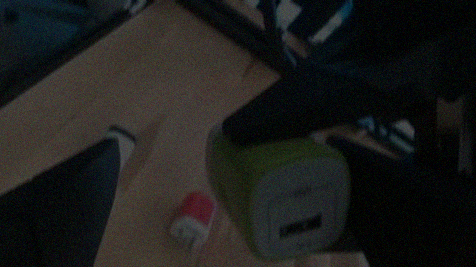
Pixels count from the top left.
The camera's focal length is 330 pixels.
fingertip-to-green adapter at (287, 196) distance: 3.2cm
